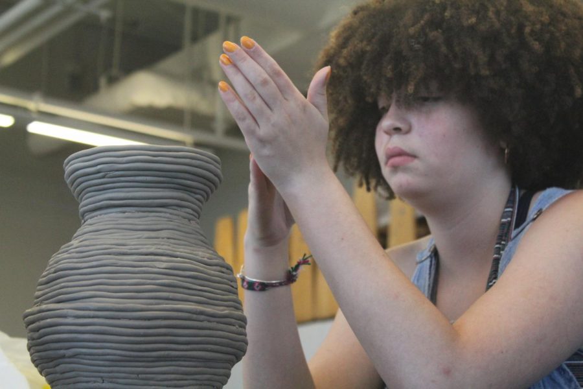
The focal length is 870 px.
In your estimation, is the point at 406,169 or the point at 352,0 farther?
the point at 352,0

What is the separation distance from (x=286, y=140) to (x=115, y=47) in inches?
197

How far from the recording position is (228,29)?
5.33m

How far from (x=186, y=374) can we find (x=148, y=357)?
39 mm

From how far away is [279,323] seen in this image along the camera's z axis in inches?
43.5

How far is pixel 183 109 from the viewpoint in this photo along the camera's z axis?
5.76 m

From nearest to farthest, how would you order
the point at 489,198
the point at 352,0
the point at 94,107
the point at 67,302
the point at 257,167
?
1. the point at 67,302
2. the point at 257,167
3. the point at 489,198
4. the point at 352,0
5. the point at 94,107

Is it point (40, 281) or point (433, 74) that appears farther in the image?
point (433, 74)

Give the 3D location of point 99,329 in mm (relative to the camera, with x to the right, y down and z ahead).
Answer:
(-151, 106, 687)

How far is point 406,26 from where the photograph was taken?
1.18 meters

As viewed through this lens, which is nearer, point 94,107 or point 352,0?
point 352,0

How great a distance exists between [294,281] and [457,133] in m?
0.28

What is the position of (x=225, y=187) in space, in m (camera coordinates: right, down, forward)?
(-0.34, -0.04, 4.54)

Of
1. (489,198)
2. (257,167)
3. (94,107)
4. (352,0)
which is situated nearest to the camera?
(257,167)

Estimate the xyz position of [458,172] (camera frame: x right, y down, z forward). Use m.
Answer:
(0.22, -0.03, 1.12)

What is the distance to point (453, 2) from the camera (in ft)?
3.82

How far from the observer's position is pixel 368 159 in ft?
4.63

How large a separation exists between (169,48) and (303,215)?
5112 millimetres

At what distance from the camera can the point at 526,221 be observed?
3.64 feet

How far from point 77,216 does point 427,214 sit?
491mm

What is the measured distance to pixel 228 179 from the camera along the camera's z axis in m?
4.41

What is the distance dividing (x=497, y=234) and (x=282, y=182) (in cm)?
43

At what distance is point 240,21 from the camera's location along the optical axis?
5152 millimetres
